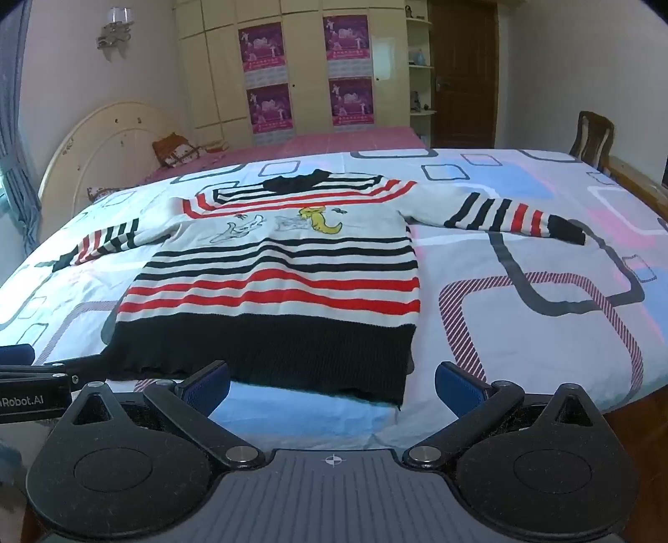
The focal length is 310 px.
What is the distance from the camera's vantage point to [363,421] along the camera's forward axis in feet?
0.709

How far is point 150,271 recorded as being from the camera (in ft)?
1.344

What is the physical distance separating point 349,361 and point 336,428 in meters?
0.062

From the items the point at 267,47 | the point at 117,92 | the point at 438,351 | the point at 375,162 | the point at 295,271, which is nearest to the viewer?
the point at 438,351

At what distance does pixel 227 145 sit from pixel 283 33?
1.170 metres

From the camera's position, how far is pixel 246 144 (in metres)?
2.574

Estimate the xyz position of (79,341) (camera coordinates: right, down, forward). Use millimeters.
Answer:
(-331, 68, 300)

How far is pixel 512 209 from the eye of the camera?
0.421 m

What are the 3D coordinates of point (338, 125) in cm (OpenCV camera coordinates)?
(3.7, -145.4, 251.7)

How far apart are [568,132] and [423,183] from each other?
2378mm

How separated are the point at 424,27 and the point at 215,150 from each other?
2343mm

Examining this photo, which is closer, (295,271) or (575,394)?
(575,394)

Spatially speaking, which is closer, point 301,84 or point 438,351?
point 438,351

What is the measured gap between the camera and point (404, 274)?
342 millimetres

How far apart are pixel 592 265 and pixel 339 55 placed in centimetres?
265.2

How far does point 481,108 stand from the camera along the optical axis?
2717mm

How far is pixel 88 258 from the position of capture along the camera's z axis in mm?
480

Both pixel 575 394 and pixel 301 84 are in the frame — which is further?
pixel 301 84

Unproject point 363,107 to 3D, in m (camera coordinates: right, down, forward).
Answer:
(0.254, -1.604, 2.412)

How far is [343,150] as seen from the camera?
1633mm

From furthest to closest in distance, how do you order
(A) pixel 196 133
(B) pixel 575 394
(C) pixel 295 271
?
(A) pixel 196 133, (C) pixel 295 271, (B) pixel 575 394

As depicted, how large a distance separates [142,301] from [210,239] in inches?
6.26

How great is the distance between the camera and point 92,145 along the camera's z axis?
116.9 centimetres
